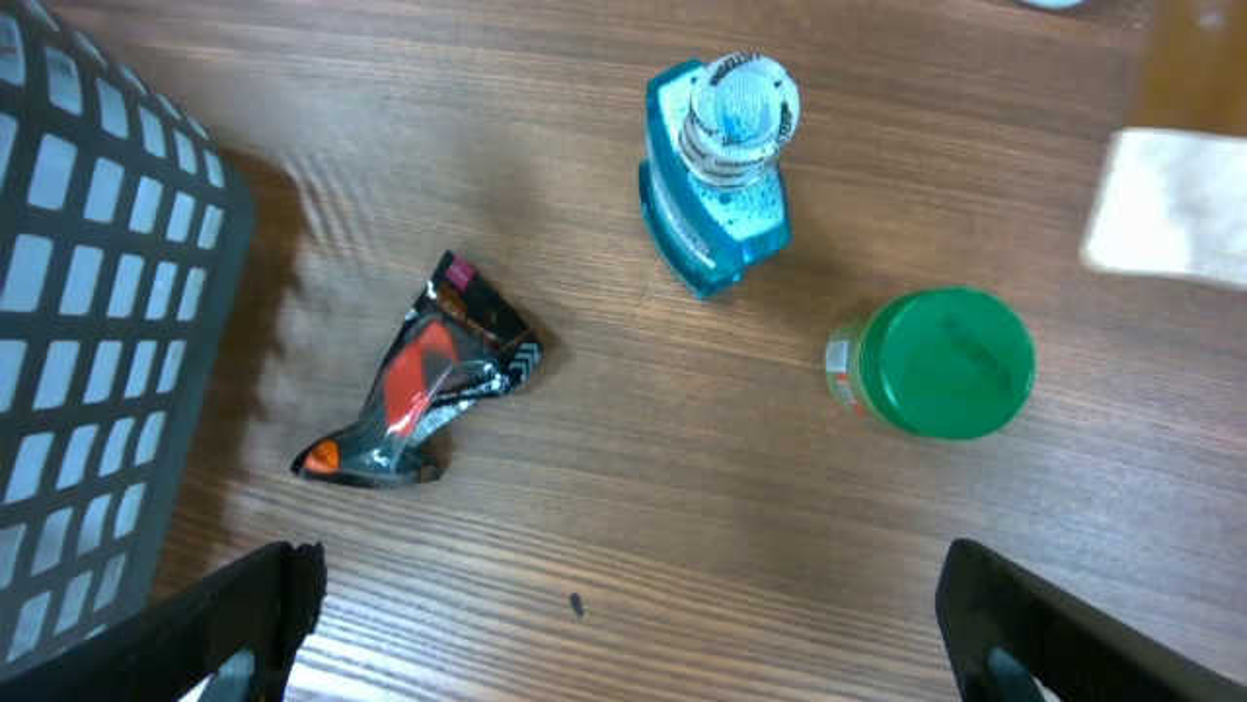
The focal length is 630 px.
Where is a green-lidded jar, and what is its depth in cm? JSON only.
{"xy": [928, 363], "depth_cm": 26.4}
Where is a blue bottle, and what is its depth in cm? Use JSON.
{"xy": [721, 106], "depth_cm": 17.5}
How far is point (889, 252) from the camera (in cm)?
34.9
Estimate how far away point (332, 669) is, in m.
0.350
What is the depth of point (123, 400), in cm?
27.4
